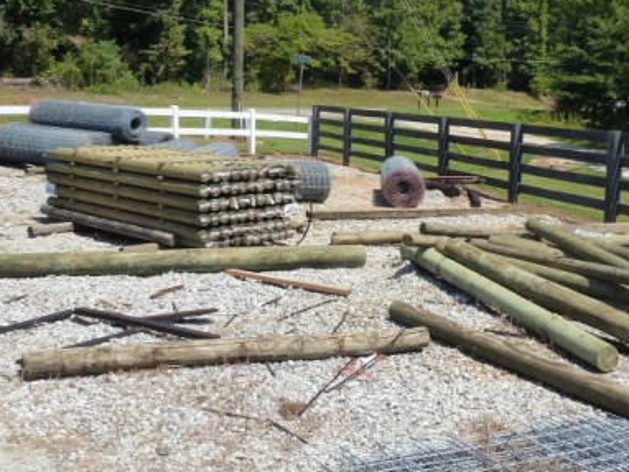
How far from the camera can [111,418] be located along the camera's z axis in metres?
4.72

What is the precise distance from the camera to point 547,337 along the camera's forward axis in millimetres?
5991

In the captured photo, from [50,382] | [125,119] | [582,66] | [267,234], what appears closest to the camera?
[50,382]

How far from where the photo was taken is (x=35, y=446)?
4.39 meters

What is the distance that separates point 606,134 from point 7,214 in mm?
8280

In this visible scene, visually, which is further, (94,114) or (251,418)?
(94,114)

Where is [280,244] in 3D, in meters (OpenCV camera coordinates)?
(-0.37, 0.09, 9.24)

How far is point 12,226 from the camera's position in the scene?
1010 centimetres

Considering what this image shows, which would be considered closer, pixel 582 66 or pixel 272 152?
pixel 272 152

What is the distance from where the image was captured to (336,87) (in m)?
63.8

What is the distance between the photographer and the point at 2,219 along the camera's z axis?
10.6 meters

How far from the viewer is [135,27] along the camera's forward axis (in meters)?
52.6

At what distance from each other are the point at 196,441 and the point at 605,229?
292 inches

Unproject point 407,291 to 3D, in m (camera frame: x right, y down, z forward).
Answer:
(0.88, 0.52, 7.49)

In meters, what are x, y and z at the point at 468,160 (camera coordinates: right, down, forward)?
(2.88, -1.42, 14.70)

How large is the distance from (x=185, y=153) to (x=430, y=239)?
10.7 feet

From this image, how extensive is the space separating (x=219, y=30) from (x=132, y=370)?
5063 centimetres

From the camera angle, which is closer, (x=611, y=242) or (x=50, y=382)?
(x=50, y=382)

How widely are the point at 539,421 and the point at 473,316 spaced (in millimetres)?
2096

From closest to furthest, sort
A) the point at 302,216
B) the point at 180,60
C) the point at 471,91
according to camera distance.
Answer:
the point at 302,216 → the point at 180,60 → the point at 471,91

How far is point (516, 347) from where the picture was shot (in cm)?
560

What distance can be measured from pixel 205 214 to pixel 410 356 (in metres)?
3.26

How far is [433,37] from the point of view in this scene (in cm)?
6264
